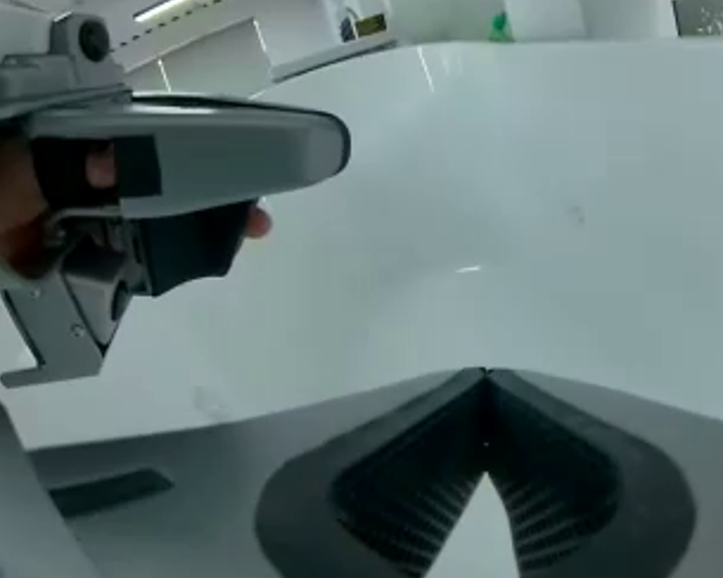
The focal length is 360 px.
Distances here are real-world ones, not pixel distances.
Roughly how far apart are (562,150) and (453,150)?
36.1 centimetres

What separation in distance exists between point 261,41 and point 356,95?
4.749 metres

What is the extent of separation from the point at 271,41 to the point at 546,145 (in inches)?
206.22

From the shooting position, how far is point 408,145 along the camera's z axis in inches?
30.28

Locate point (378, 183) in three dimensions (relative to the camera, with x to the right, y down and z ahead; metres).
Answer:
(0.031, -0.242, 0.830)

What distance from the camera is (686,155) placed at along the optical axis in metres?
0.167

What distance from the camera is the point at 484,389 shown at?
0.352 feet

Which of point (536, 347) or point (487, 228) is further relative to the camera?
point (487, 228)

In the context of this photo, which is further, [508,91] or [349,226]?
[349,226]

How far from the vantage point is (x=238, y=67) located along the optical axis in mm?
4557

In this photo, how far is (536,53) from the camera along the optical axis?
1.102ft

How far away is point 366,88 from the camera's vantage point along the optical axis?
2.563 feet

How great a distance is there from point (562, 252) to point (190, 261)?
445 millimetres

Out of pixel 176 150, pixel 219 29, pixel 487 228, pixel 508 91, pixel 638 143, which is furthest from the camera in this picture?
pixel 219 29

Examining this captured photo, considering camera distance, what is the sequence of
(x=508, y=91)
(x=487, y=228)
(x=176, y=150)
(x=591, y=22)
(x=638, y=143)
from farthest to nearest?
1. (x=487, y=228)
2. (x=508, y=91)
3. (x=591, y=22)
4. (x=638, y=143)
5. (x=176, y=150)

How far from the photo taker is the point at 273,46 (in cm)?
435.4

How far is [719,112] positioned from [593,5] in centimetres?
31.3

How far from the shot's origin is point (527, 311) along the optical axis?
58.8 centimetres

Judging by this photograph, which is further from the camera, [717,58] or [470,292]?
[470,292]

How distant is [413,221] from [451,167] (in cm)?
16.3

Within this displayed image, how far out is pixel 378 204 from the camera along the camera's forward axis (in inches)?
33.15

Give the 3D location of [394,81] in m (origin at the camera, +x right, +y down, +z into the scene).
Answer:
(0.052, -0.467, 0.740)

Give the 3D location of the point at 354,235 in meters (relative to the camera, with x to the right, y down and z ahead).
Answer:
(-0.018, -0.121, 0.851)
